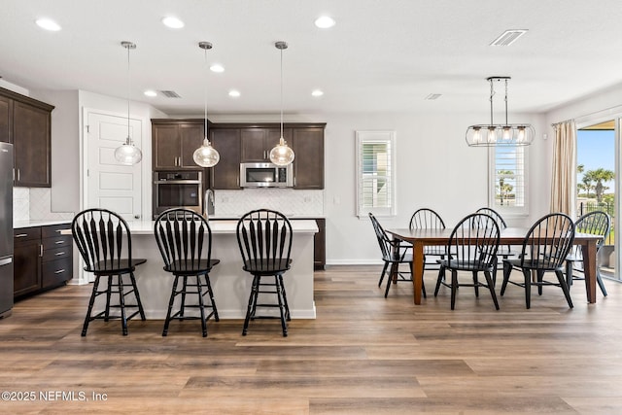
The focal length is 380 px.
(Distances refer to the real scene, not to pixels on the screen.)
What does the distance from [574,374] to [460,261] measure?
168cm

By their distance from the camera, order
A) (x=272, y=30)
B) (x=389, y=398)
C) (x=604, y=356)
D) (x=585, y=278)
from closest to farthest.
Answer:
1. (x=389, y=398)
2. (x=604, y=356)
3. (x=272, y=30)
4. (x=585, y=278)

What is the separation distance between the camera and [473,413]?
1975 mm

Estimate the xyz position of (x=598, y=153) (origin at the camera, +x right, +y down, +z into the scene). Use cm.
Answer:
(426, -81, 564)

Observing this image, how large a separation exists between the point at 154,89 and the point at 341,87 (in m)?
2.51

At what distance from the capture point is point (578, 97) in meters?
5.50

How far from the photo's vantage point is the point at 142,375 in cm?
241

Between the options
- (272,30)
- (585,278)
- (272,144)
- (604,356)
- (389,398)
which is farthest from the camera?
(272,144)

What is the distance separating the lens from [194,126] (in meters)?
5.92

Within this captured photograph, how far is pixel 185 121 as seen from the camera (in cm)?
588

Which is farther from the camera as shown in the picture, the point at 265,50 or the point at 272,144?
the point at 272,144

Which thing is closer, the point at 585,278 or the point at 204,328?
the point at 204,328

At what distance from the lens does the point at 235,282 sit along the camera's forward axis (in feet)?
11.7

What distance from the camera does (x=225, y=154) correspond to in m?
6.20

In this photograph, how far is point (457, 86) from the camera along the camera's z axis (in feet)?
16.1

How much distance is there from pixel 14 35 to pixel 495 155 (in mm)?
6642

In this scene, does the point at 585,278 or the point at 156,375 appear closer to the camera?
the point at 156,375

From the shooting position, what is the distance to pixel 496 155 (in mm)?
6551

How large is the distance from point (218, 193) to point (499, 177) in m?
4.83

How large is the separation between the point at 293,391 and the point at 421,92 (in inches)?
171

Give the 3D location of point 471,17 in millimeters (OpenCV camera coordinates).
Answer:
(1279, -1514, 3027)

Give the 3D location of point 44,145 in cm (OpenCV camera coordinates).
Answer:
(-350, -82, 500)

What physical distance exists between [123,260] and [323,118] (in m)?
4.17
